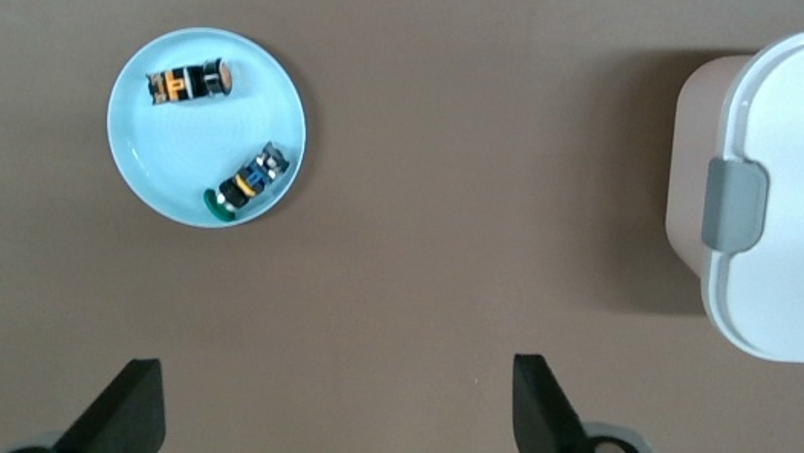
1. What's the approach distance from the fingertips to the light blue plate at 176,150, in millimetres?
403
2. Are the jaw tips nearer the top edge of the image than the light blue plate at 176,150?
no
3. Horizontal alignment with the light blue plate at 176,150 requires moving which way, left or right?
left
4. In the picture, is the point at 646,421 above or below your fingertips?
below
